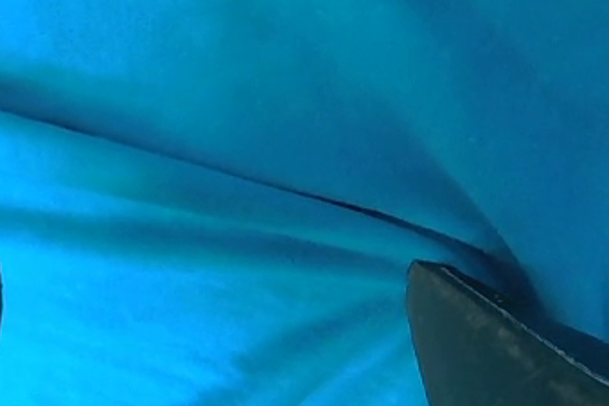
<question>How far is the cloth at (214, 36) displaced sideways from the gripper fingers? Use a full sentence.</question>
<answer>Compared with the fingertips, the cloth sits off to the side by 0.2 centimetres right.</answer>
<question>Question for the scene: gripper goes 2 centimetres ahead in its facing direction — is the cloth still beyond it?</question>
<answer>Yes</answer>
